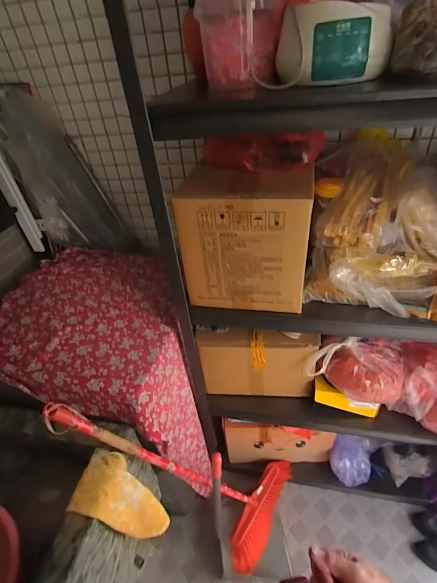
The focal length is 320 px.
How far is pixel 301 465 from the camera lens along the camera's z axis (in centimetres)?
126.6

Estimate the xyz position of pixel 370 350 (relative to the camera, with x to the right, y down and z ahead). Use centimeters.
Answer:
(42.5, 16.6, 88.7)

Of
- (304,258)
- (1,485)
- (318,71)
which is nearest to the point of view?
(318,71)

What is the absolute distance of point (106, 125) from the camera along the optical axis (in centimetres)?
102.0

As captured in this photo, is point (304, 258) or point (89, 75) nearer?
point (304, 258)

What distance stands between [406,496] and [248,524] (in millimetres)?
573

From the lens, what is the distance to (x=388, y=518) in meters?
1.134

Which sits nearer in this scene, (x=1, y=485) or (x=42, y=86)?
(x=1, y=485)

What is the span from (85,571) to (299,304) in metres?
0.661

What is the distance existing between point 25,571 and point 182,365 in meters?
0.596

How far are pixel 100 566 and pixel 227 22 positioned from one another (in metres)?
1.025

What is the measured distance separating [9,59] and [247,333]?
1.077 meters

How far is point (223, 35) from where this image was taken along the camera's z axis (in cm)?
54.0

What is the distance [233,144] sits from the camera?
0.673 m

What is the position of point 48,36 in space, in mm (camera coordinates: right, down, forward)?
(-475, -712, 884)

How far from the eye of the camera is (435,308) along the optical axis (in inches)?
26.73

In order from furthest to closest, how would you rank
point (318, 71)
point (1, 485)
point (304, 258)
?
1. point (1, 485)
2. point (304, 258)
3. point (318, 71)

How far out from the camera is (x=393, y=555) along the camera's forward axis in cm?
106.1

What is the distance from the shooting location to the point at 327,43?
0.474 metres

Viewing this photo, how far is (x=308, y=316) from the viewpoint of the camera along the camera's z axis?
0.771 metres

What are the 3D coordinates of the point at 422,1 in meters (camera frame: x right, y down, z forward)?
(0.296, -0.421, 0.461)

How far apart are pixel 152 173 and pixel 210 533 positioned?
1.248 metres

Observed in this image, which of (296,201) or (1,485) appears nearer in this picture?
(296,201)
